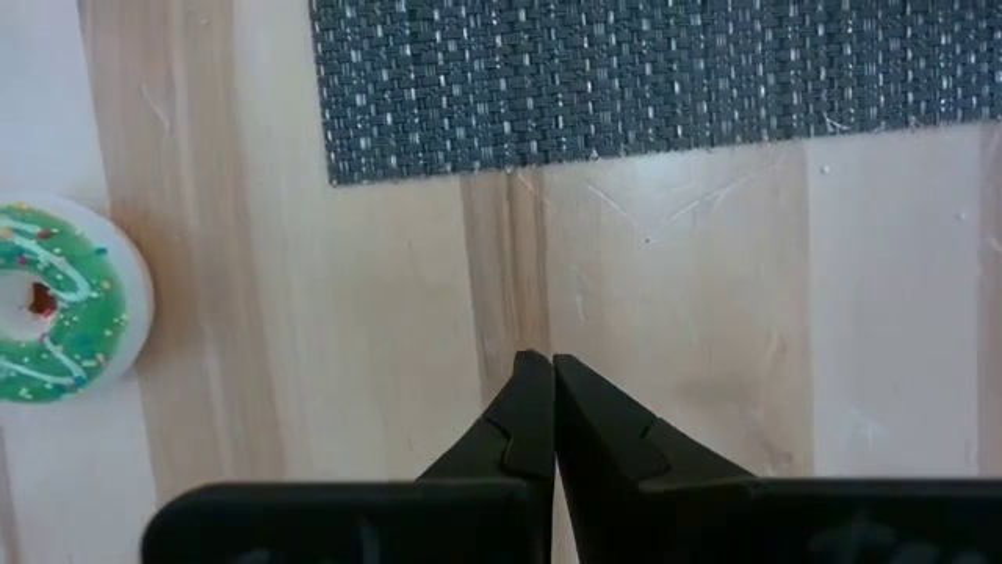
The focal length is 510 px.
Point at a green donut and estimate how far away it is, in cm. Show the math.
Pixel: (54, 362)
Edge pixels: (64, 221), (64, 397)
Size in the image = 397 - 221 = 176 px
Physical size ~ 4.0 cm
Distance from the camera = focal length * physical size / size in the image = 510 * 4.0 / 176 = 11.6 cm
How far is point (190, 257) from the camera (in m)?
0.131
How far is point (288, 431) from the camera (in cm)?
13.6
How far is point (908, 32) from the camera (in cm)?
12.3
